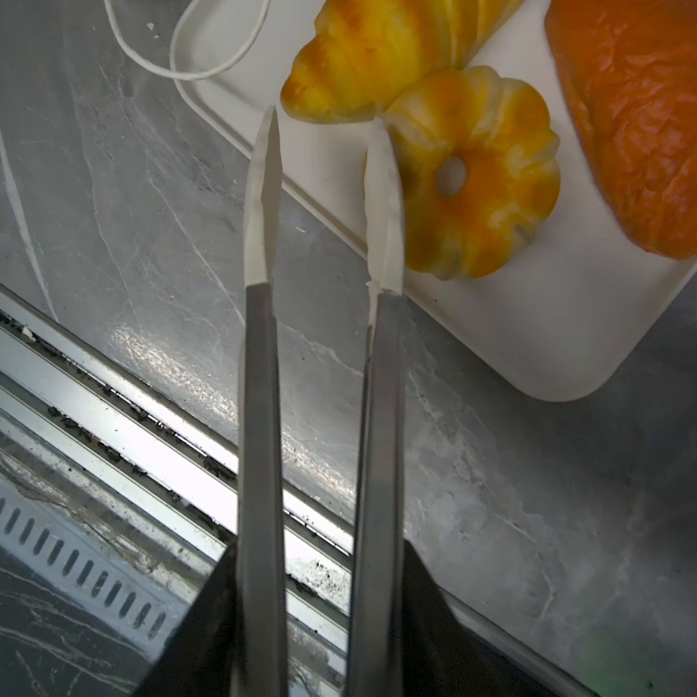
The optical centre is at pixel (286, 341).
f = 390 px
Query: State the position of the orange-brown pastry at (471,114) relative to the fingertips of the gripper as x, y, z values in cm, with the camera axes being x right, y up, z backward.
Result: [6.9, 14.3, -8.0]
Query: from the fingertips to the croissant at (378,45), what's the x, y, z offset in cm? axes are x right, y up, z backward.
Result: [3.1, 18.3, -9.5]
